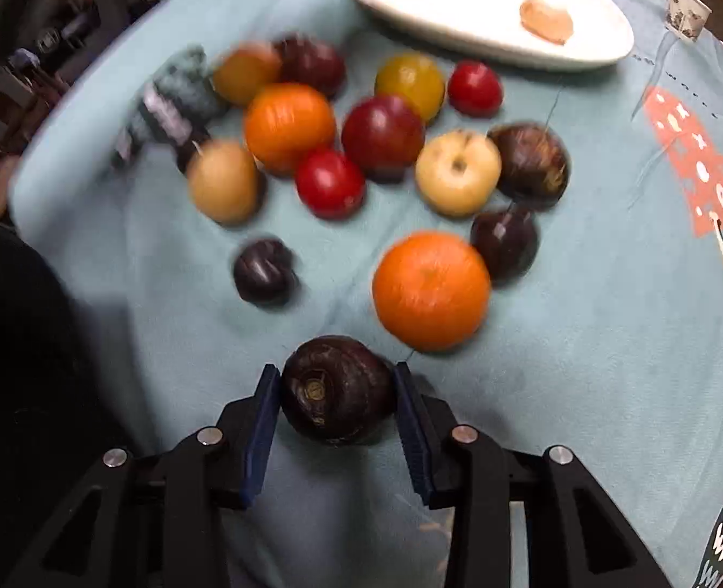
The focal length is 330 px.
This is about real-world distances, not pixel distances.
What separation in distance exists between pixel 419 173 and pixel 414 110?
3.0 centimetres

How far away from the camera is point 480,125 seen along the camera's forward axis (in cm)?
16.0

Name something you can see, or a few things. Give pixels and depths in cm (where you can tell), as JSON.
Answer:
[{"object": "dark purple round fruit", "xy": [336, 389], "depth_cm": 10.3}, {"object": "plate", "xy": [482, 23]}, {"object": "orange", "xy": [431, 290], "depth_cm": 10.9}]

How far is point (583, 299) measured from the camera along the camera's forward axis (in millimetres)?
133

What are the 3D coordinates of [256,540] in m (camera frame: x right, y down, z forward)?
(-0.048, 0.120, 0.122)

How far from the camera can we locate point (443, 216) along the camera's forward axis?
0.150m

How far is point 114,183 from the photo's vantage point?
0.614ft

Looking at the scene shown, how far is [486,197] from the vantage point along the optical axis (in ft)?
0.430

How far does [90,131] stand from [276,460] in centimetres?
33.5

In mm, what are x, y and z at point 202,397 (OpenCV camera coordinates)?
(-76, 51, 142)

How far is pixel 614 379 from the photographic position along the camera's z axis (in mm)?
122

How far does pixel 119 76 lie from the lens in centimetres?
23.1

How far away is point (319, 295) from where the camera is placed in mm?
148

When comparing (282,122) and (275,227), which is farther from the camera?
(275,227)

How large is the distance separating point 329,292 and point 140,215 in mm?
138

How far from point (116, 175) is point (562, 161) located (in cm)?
28.9

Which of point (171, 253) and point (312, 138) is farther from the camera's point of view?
point (171, 253)

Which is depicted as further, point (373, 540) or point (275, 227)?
point (275, 227)
